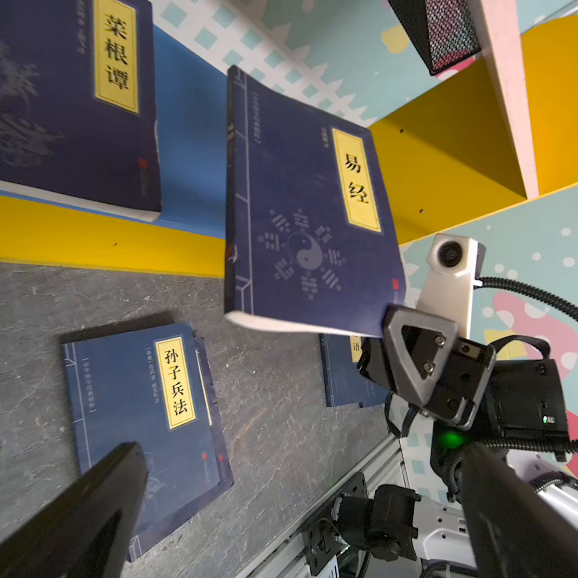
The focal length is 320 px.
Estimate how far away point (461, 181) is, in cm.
45.0
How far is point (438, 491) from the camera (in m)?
0.767
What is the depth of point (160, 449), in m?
0.344
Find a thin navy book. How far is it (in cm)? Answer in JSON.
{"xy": [138, 376], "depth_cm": 34.7}
